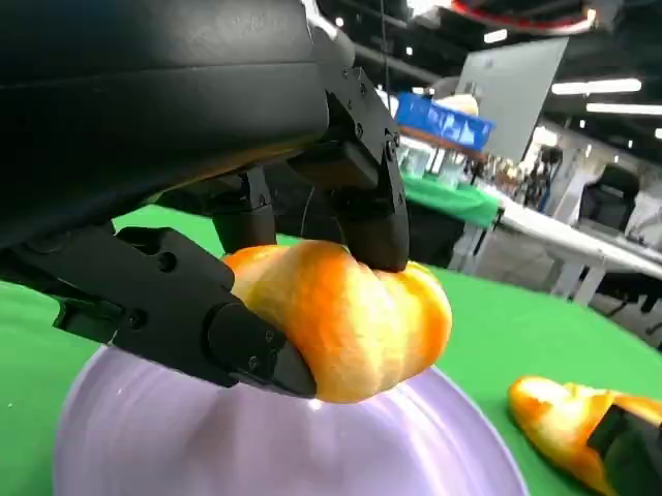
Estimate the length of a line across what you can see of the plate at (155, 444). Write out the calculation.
Real size: about 19.3 cm
Opposite edges: (59, 422), (488, 422)
Size in pixels = 488 - 59 = 429 px
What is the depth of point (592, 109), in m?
4.945
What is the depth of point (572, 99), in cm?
499.3
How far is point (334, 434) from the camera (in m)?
0.202
